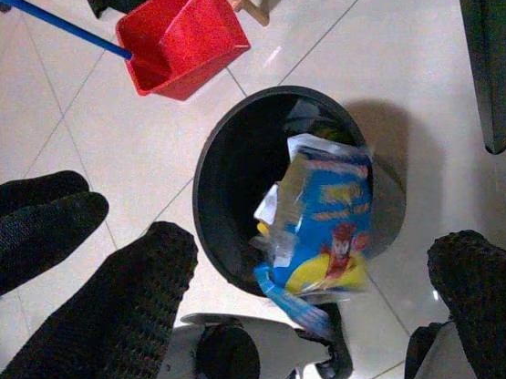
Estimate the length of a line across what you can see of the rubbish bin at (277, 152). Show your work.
Physical size ≈ 24.8 cm
Edge pixels: (208, 256), (318, 92)
Size in pixels = √((318 - 208)² + (256 - 92)²) = 197 px
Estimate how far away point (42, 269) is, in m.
0.16
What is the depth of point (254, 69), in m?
0.77
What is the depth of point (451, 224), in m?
0.57
